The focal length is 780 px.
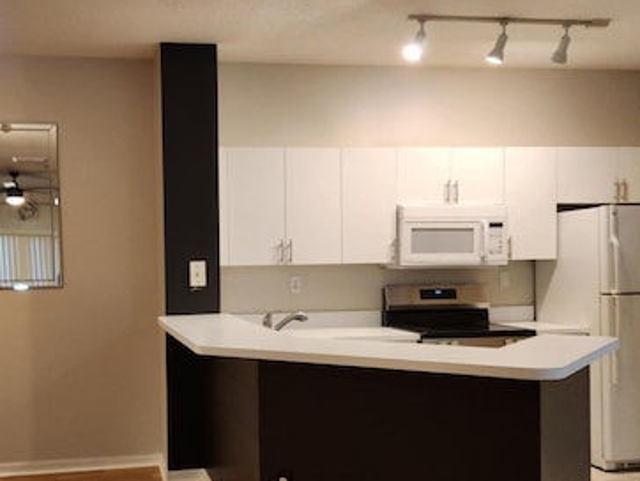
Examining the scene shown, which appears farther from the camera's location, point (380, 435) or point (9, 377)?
point (9, 377)

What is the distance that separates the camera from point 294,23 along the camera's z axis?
4123 mm

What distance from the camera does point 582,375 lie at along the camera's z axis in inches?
116

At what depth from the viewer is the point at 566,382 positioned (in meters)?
2.73

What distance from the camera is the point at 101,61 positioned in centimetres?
466

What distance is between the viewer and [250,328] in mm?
3530

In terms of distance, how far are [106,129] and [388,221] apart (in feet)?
5.98

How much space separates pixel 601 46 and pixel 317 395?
3201mm

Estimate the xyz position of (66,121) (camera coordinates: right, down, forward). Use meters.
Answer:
(-1.54, -0.73, 4.59)

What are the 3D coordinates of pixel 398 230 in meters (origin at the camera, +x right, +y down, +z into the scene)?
(0.48, -0.06, 4.90)

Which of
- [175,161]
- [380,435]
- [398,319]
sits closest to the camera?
[380,435]

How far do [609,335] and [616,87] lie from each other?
1833 mm

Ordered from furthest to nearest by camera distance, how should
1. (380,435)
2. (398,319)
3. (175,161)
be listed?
(398,319), (175,161), (380,435)

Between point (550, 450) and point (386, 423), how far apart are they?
520 mm

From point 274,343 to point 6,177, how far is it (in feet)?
8.07

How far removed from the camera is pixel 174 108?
4.32m

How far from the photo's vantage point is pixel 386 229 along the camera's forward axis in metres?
4.91

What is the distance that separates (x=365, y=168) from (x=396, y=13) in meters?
1.09

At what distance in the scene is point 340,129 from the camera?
16.7 ft

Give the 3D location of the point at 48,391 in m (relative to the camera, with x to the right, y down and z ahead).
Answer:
(-1.65, 0.92, 4.54)

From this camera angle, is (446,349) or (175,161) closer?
(446,349)

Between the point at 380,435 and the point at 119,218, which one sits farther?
the point at 119,218

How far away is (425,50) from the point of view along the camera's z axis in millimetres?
4800
